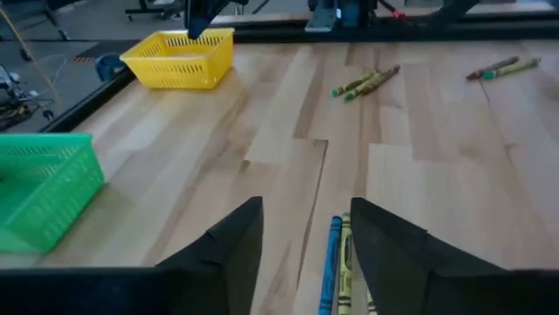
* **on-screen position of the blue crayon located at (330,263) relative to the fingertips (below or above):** Below
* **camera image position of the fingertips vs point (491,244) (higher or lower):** Higher
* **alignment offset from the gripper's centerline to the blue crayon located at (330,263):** Right by 1.0 inches / down by 3.5 inches
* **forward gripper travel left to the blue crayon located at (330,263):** 3.0 inches
